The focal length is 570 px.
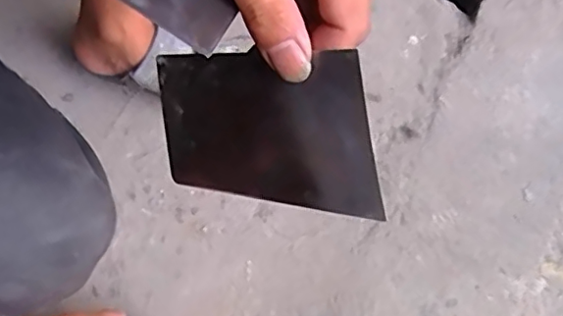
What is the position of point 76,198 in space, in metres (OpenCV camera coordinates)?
(-0.143, 0.028, 0.396)

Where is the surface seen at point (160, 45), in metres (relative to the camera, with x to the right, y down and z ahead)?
(-0.136, -0.126, 0.646)

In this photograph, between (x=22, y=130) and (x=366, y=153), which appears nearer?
(x=366, y=153)

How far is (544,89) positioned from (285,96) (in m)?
0.599

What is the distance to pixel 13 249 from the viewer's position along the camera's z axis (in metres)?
0.364

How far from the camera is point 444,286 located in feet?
2.205

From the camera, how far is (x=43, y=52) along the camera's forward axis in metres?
0.739

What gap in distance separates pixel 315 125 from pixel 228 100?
1.96 inches

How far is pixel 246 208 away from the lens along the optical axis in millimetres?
689

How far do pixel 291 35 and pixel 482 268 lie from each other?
0.529 meters

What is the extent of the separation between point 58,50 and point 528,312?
66.5cm

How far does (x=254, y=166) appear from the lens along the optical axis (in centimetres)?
28.4

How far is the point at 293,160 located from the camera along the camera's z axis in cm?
27.2

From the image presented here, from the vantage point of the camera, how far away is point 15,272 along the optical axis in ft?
1.213

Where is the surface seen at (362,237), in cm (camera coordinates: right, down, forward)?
(9.5, 9.4, 67.5)

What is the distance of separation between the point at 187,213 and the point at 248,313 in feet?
0.452

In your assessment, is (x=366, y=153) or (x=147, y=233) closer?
(x=366, y=153)

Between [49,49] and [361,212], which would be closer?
[361,212]

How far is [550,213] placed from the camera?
713 mm

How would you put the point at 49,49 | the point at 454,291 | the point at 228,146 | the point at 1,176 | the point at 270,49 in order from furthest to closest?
the point at 49,49 > the point at 454,291 > the point at 1,176 > the point at 228,146 > the point at 270,49

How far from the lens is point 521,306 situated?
0.676 metres

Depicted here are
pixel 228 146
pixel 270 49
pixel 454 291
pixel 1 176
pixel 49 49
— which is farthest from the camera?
pixel 49 49

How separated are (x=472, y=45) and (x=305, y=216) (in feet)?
1.068
